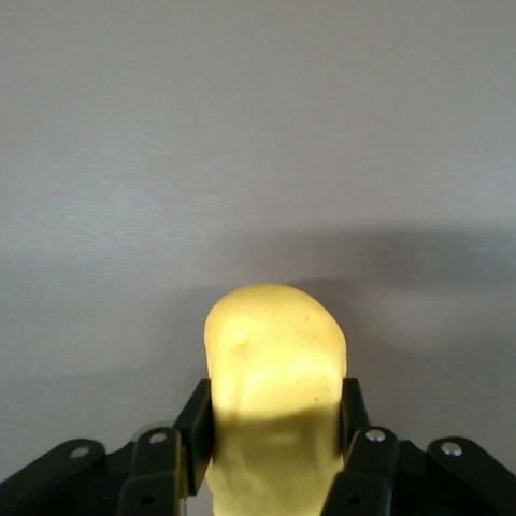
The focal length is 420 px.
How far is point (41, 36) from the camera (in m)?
0.194
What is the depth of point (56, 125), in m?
0.196
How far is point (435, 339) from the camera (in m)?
0.204
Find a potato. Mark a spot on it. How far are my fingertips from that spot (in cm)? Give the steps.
Where the fingertips would meet: at (279, 420), depth ≈ 16.4 cm
Potato: at (275, 370), depth ≈ 13.4 cm
Ahead = object depth - fingertip depth = 13.4 - 16.4 = -3.0 cm
Right of the fingertips ≈ 0.1 cm
Down from the fingertips ≈ -2.8 cm
Straight-line distance = √(ahead² + right² + down²) = √((-3.0)² + 0.1² + (-2.8)²) = 4.1 cm
